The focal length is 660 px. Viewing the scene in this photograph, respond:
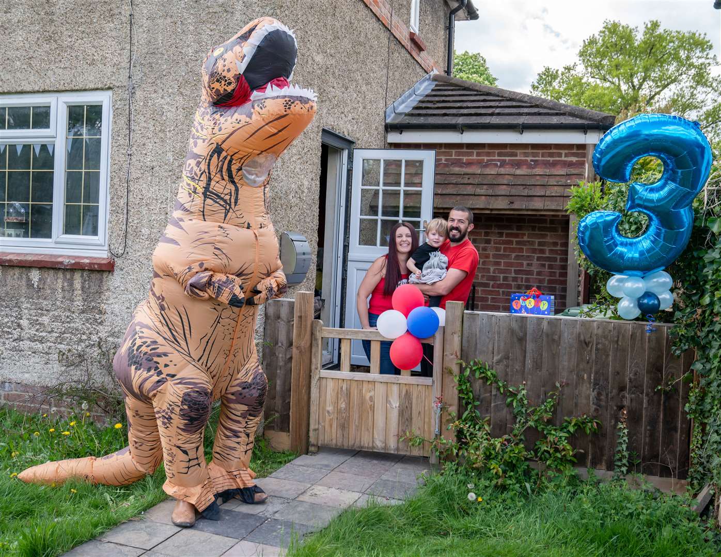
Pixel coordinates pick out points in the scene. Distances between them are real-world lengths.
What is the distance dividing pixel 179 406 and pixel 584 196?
355 cm

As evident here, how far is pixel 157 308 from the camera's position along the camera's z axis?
364 cm

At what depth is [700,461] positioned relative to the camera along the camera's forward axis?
399 cm

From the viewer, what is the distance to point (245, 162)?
3.53 metres

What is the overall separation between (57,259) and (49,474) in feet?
7.09

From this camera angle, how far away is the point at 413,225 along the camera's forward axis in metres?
7.06

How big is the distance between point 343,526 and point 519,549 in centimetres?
93

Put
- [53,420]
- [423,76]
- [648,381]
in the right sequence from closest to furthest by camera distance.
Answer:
[648,381] < [53,420] < [423,76]

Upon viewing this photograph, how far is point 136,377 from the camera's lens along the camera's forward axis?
3590 mm

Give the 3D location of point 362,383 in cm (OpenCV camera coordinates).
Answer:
(1, 78, 487)

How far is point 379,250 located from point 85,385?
3170mm

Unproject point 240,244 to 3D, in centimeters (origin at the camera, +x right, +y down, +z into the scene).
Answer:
(-65, -18, 355)

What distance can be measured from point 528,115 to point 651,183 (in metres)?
4.42

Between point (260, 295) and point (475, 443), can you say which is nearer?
point (260, 295)

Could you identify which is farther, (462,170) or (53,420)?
(462,170)

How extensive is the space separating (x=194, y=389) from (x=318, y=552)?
42.1 inches

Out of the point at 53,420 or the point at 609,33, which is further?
the point at 609,33

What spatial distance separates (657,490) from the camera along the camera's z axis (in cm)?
406

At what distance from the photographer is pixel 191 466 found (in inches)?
143

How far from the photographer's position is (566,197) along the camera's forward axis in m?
8.27

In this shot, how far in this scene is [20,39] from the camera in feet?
19.1

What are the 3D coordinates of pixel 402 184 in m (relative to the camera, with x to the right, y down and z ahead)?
(0.45, -1.01, 7.05)

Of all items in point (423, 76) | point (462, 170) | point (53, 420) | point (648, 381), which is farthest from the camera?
point (423, 76)
